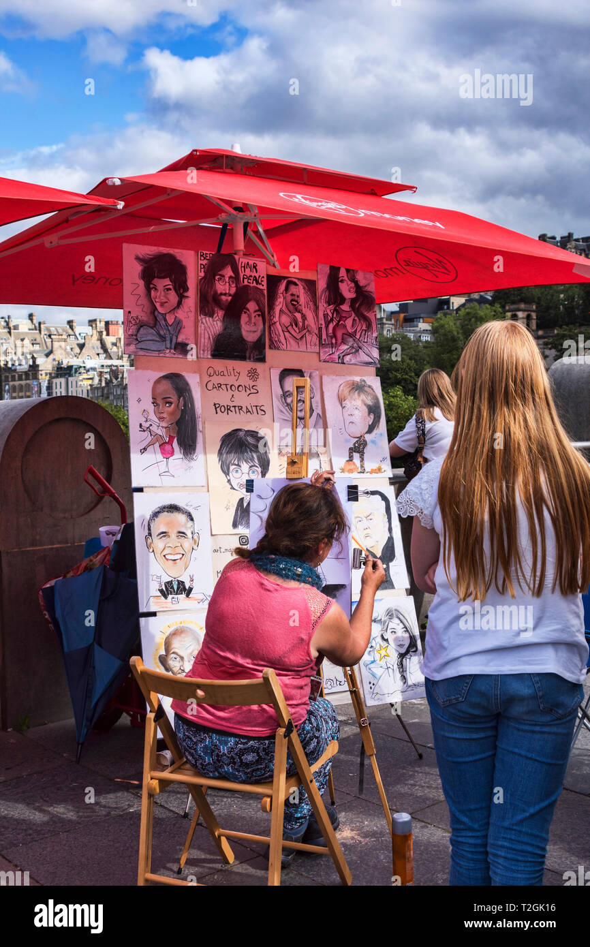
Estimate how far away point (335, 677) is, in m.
3.680
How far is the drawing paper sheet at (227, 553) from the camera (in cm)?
374.4
